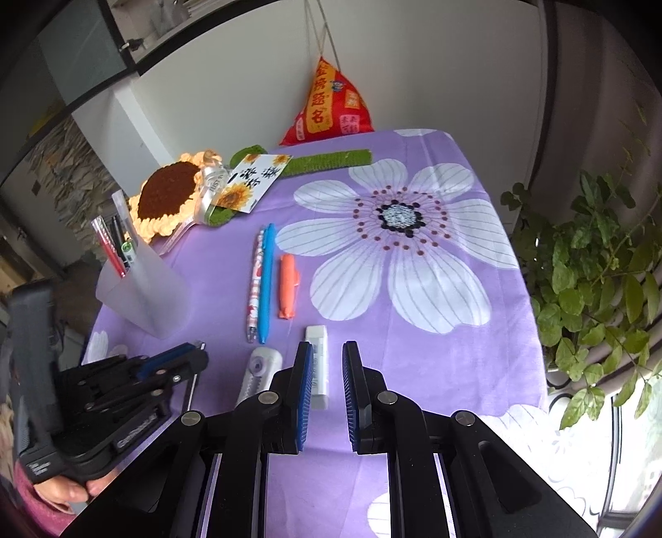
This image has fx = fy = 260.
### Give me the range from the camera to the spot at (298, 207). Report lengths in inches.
about 11.7 in

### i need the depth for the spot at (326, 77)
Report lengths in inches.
about 14.7 in

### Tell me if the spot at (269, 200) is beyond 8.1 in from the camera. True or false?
true

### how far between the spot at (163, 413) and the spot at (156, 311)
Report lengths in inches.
about 5.2 in

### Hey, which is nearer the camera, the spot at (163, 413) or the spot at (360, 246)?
the spot at (163, 413)

